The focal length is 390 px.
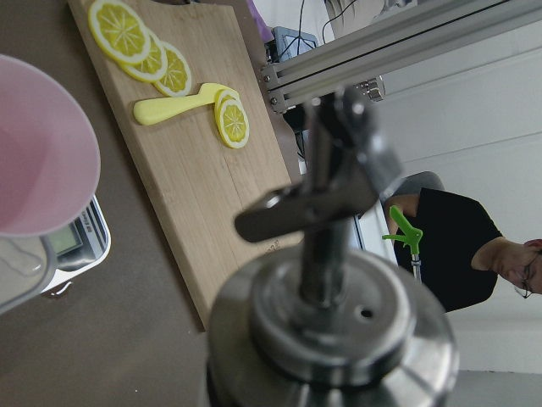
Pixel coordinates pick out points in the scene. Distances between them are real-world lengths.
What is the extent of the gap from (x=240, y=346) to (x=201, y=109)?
31.6cm

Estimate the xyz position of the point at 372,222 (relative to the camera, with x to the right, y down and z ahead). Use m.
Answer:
(0.304, 0.061, 1.187)

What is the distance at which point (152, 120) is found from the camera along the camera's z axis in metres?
0.355

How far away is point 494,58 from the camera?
2043 mm

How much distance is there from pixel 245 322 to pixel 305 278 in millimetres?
32

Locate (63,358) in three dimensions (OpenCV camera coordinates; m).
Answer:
(-0.148, 0.111, 0.277)

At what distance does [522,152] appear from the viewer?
2119mm

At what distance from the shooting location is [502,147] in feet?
7.069

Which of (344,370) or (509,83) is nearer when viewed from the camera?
(344,370)

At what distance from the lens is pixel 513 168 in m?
2.163

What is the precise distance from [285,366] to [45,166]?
15.6cm

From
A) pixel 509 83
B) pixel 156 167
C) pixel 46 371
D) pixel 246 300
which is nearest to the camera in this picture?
pixel 246 300

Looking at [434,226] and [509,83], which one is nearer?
[434,226]

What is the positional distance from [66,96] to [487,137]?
2393 millimetres

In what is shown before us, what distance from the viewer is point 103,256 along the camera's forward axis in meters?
0.295

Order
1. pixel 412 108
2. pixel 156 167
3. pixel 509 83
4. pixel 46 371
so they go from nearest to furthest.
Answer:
pixel 46 371 → pixel 156 167 → pixel 509 83 → pixel 412 108

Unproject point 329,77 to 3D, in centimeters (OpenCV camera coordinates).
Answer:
(7.7, -16.8, 52.8)

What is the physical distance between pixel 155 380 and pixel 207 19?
0.388 metres

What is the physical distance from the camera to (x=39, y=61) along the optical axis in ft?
0.979

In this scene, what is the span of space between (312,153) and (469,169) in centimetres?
241.7

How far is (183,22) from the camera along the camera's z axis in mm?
422

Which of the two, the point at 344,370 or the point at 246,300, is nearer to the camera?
the point at 344,370

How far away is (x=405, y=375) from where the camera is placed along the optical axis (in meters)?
0.146
